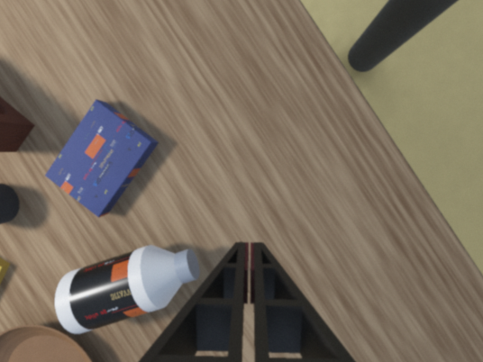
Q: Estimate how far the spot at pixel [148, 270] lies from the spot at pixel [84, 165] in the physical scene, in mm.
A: 129
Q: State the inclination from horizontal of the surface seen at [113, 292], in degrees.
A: 11
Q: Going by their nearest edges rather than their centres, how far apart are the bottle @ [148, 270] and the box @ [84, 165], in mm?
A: 43
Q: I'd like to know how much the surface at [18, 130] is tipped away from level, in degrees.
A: 90
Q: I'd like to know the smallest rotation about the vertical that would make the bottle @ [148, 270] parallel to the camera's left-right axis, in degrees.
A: 20
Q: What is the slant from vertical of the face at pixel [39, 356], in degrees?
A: 90
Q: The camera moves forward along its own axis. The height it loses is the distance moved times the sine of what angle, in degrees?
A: 82
